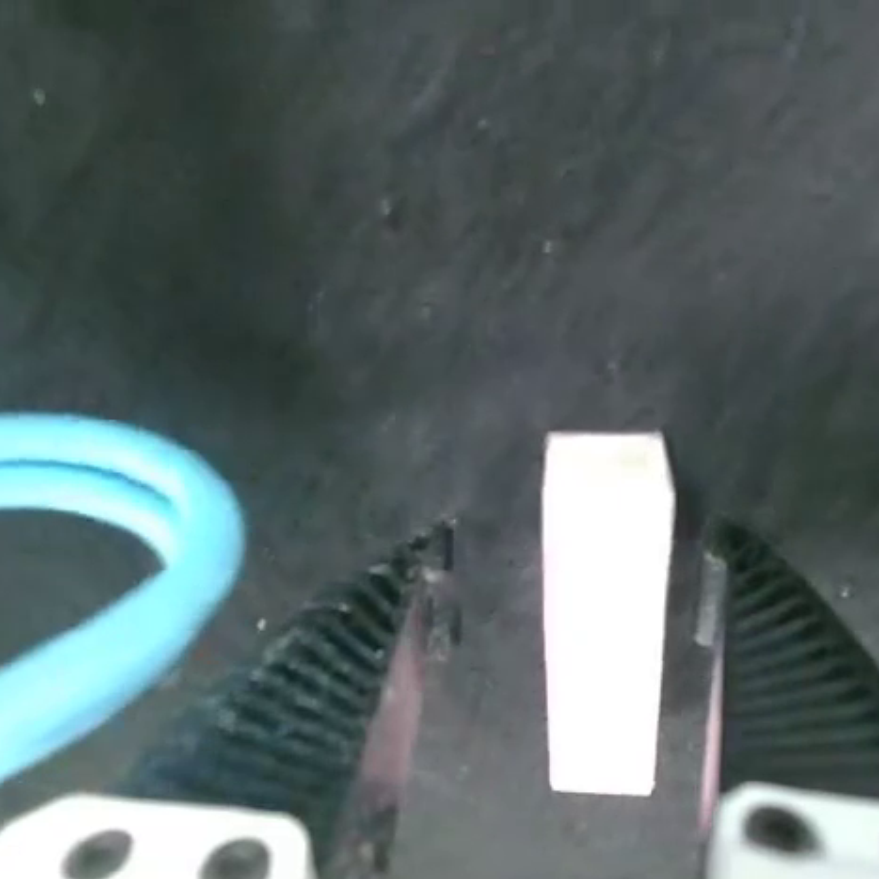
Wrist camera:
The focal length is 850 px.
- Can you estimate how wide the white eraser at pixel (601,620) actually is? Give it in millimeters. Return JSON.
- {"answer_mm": 18}
